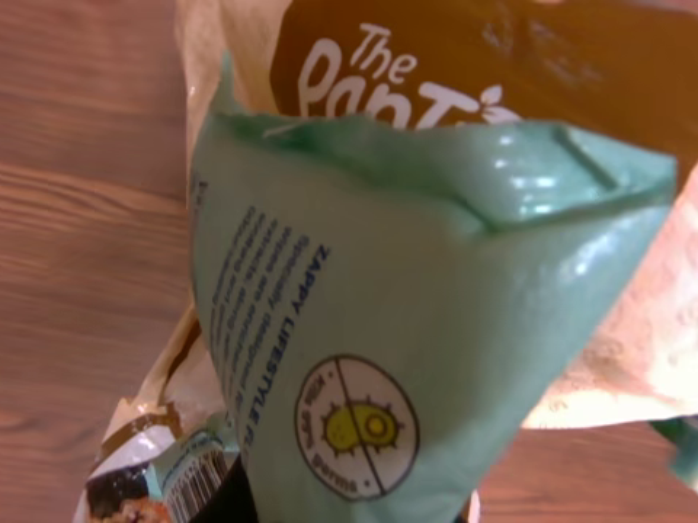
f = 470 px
<question>At what distance from the camera does the point at column 559, row 452 appear? Reply in plain English.</question>
<answer>Roughly 336 mm.</answer>
<question>Estimate how far from the lens the point at column 35, row 138 is. Reply in plain English.</question>
<answer>The point at column 35, row 138 sits about 261 mm away.</answer>
<question>The point at column 10, row 275 — depth? Reply in plain English.</question>
<answer>About 278 mm.</answer>
<question>Is distance camera to the point at column 112, row 286 smaller than 200 mm?</question>
<answer>no</answer>
